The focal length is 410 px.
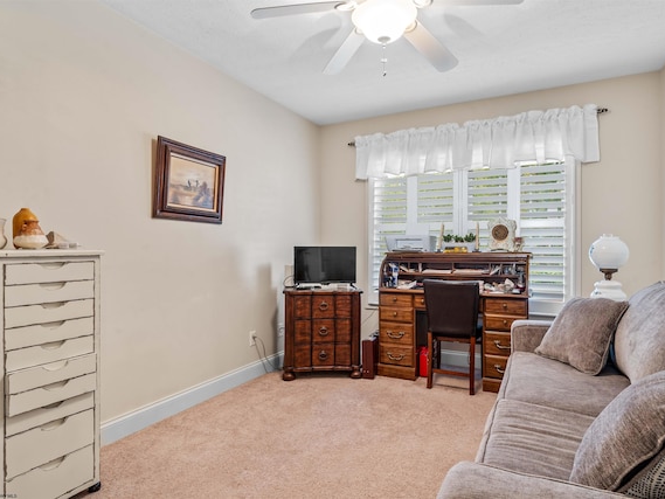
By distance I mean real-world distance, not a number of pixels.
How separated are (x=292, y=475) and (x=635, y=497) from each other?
1564 mm

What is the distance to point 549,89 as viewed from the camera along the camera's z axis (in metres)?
3.45

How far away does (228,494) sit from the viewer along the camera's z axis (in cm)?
188

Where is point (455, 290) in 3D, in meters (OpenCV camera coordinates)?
(0.96, 0.32, 3.15)

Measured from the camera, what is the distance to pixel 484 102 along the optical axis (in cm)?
372

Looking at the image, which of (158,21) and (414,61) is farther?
(414,61)

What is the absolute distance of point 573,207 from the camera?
11.1 ft

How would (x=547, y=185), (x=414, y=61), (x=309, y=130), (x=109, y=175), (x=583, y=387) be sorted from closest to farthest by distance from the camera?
1. (x=583, y=387)
2. (x=109, y=175)
3. (x=414, y=61)
4. (x=547, y=185)
5. (x=309, y=130)

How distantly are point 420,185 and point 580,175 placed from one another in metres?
1.37

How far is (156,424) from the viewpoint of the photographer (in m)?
2.63

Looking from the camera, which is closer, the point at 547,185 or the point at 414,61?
the point at 414,61

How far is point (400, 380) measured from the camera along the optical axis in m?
3.51

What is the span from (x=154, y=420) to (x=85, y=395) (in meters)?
0.85

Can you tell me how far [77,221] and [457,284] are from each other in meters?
2.56

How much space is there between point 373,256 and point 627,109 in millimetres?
2500

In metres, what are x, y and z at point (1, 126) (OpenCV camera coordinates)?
(-1.55, -0.57, 1.94)

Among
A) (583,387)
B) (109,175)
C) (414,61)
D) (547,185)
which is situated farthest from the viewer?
(547,185)

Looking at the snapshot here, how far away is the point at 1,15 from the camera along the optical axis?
194cm

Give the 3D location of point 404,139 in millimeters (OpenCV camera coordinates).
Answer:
(719, -1086, 4014)

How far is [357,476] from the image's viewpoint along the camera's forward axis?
2.02m

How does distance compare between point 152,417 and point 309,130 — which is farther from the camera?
point 309,130

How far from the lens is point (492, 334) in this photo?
128 inches

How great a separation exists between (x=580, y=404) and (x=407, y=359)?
1951 mm
